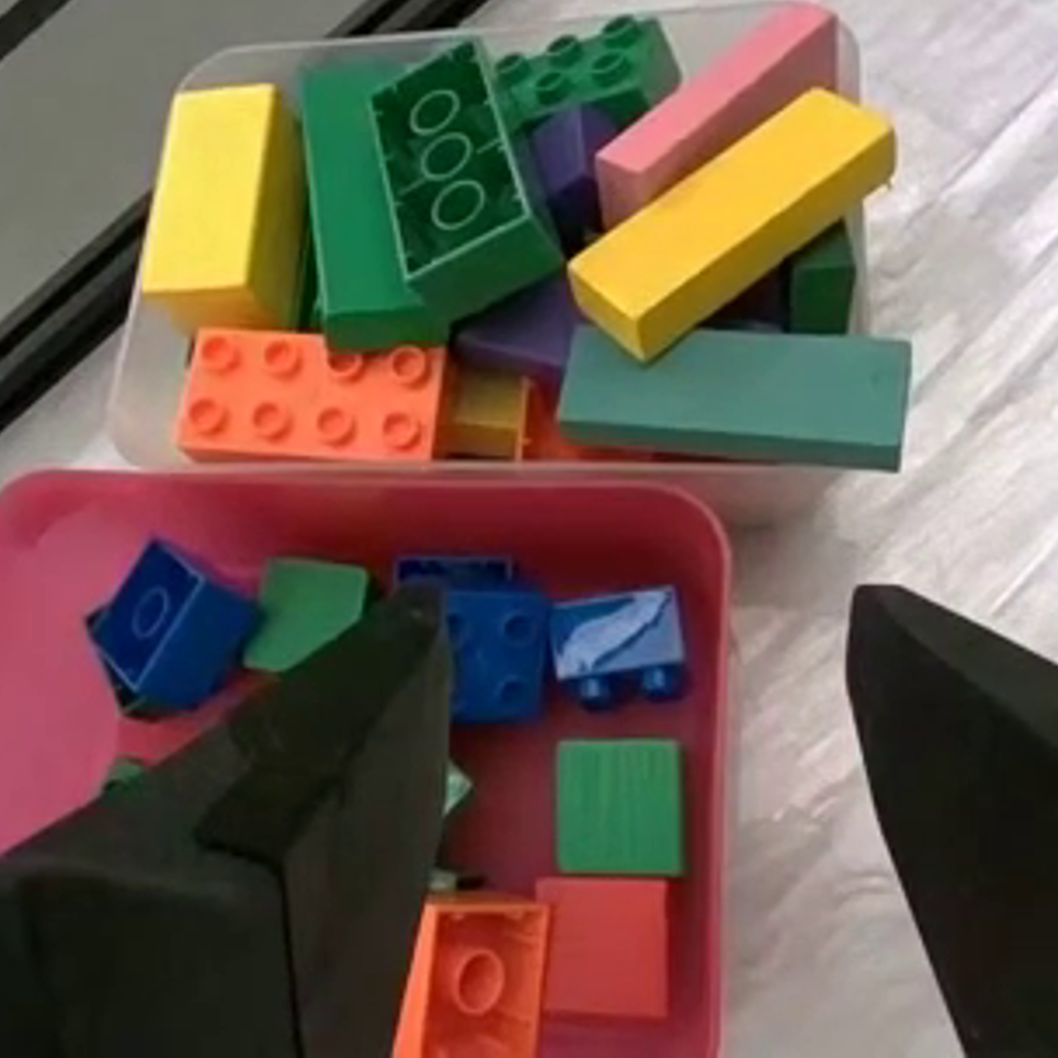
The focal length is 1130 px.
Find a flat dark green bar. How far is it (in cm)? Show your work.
Position in the image: (732, 388)
Edge pixels: (560, 380), (907, 405)
Span in the image = sqrt((907 - 560)**2 + (405 - 380)**2) = 348 px
True span ~ 7.3 cm
Depth = focal length * true span / span in the image = 1130 * 7.3 / 348 = 23.7 cm
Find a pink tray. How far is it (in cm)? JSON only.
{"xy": [53, 624], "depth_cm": 29.7}
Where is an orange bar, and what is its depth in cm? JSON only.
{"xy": [318, 401], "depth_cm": 27.4}
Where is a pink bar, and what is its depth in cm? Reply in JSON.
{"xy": [715, 102], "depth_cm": 26.0}
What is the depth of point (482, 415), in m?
0.288
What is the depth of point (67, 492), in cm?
28.5
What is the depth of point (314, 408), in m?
0.273
